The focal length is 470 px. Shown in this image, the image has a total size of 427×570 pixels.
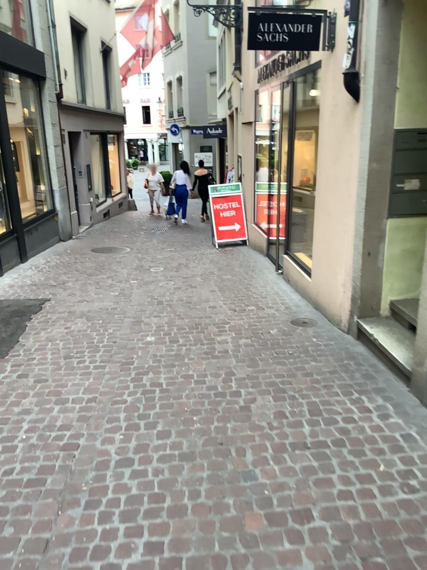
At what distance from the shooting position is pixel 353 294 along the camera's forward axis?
13.0ft

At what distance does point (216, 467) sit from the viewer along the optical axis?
2.43 m

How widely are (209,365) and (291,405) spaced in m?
0.88

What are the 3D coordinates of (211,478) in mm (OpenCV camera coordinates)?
(-6, 994, 2346)

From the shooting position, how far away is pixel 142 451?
2588 mm

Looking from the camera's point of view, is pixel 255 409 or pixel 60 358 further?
pixel 60 358

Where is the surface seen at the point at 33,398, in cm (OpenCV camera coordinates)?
(-122, 82, 321)

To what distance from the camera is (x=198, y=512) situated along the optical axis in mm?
2135

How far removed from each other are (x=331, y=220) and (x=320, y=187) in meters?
0.36

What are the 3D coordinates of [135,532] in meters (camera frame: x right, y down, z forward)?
(-0.33, 1.09, 2.04)

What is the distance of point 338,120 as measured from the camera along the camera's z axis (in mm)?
4227

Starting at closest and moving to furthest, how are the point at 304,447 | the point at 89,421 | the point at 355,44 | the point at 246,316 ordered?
the point at 304,447
the point at 89,421
the point at 355,44
the point at 246,316

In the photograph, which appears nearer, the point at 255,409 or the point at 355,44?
the point at 255,409

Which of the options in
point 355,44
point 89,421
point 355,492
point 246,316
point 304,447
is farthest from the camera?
point 246,316

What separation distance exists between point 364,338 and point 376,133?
65.4 inches

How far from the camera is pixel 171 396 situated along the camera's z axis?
3.21 metres

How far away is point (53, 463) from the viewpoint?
8.25 ft

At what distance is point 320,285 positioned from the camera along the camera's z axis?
4809mm

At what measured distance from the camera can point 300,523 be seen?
2043mm

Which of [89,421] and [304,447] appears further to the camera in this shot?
[89,421]

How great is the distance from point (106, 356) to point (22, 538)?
77.7 inches

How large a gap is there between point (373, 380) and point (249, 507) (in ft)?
5.08

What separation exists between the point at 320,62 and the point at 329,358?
265 cm
